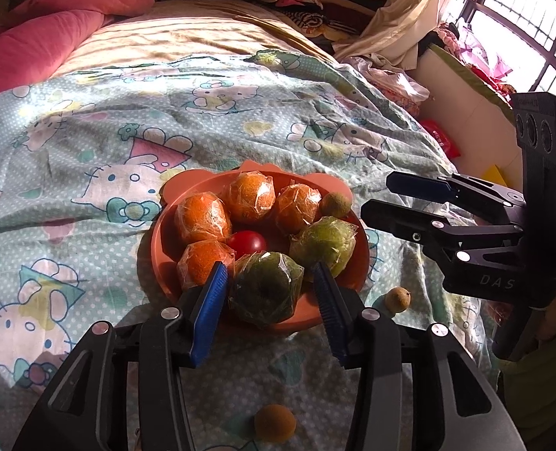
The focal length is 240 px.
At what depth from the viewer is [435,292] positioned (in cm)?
19.8

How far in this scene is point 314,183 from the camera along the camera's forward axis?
20.5 centimetres

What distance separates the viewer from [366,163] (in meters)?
0.254

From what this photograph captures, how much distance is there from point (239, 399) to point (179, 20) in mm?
911

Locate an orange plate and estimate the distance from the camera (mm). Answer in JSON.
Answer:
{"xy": [160, 250], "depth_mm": 149}

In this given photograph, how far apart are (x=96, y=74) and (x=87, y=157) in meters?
0.223

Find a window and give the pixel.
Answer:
[523, 12]

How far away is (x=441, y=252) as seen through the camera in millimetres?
100

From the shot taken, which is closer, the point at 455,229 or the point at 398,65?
the point at 455,229

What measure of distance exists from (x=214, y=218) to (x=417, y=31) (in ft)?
5.939

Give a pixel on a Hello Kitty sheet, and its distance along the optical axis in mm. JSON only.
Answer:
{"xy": [93, 148], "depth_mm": 173}

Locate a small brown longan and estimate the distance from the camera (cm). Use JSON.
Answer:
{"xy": [334, 203], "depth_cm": 17.8}

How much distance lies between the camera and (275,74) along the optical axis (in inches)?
14.80

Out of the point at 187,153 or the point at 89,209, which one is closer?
the point at 89,209

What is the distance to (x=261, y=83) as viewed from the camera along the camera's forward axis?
0.335 meters

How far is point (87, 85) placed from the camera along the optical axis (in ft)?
0.770

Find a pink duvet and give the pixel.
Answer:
[30,47]

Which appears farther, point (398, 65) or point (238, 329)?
point (398, 65)

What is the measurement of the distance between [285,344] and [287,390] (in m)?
0.034

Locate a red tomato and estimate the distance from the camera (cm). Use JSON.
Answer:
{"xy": [247, 243], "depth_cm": 16.5}

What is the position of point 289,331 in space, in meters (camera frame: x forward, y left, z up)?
(0.136, -0.007, -0.064)

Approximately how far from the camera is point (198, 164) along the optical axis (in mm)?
208

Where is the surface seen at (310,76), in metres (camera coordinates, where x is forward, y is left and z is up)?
(0.390, -0.064, 0.280)
